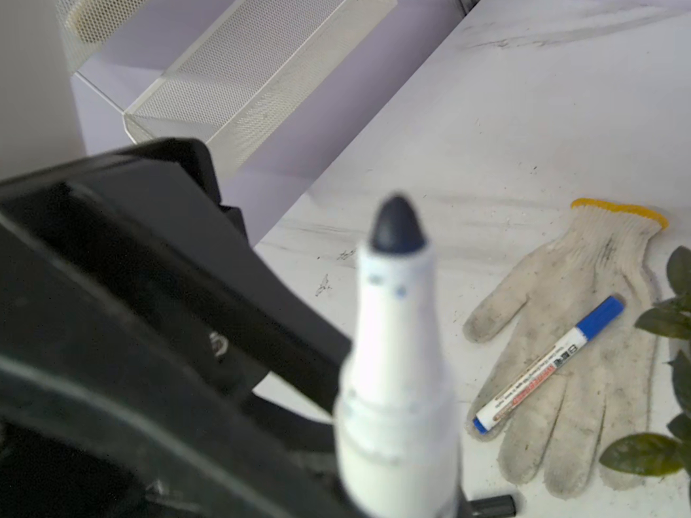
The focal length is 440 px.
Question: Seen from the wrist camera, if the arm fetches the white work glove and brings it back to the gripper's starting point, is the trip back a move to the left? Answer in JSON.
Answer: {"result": "yes"}

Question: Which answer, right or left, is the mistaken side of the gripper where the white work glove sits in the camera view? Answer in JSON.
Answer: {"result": "left"}

